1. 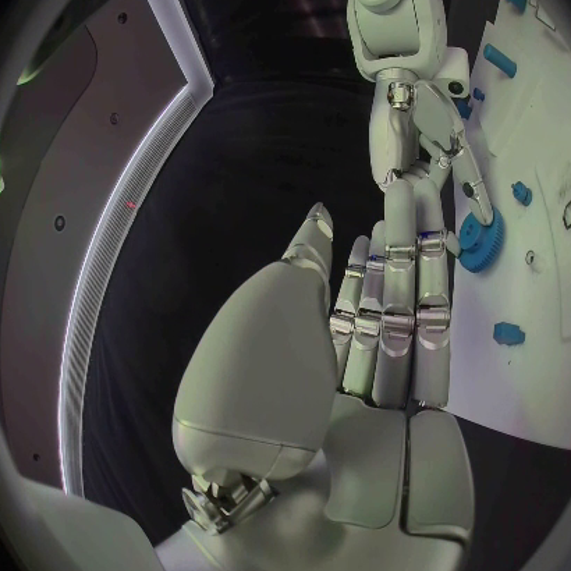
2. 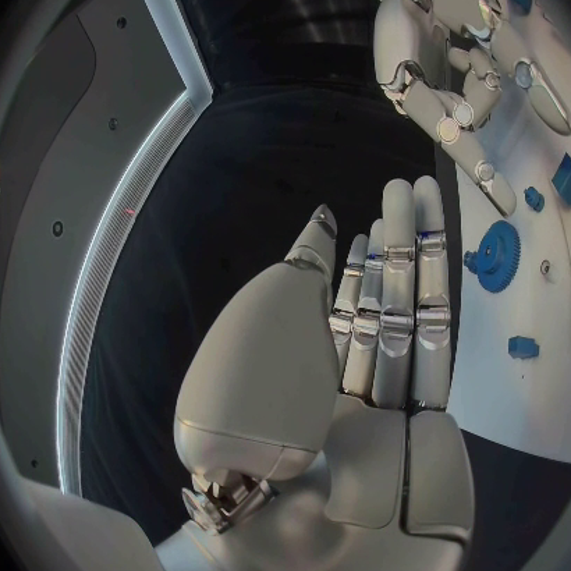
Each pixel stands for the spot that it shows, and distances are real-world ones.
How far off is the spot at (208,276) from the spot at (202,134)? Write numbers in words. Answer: Ninety-five centimetres.
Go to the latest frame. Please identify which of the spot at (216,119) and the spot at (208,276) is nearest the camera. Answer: The spot at (208,276).
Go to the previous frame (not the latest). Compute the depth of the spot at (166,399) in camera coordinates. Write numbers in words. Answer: Sixty-two centimetres.
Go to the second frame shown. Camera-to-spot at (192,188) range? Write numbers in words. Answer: Ninety-four centimetres.
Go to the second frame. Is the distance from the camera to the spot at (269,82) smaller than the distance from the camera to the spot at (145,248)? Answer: No.
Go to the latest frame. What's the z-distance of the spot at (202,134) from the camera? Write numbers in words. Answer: One hundred twelve centimetres.
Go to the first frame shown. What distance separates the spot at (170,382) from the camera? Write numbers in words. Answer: Sixty-six centimetres.
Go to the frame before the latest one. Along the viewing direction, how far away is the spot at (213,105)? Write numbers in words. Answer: One hundred nineteen centimetres.
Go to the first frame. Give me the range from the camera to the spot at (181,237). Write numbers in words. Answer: Eighty-five centimetres.
